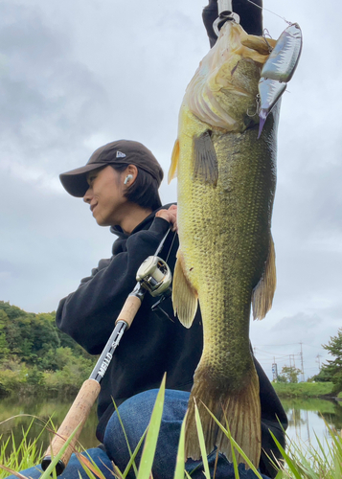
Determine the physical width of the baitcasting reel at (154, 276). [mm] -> 88
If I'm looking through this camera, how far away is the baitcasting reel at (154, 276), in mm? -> 1143
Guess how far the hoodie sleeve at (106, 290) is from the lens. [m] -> 1.236
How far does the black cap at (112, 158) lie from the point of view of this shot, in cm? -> 144.9
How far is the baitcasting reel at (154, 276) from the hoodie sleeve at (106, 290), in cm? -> 15.4
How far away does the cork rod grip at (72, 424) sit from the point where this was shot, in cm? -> 91.7
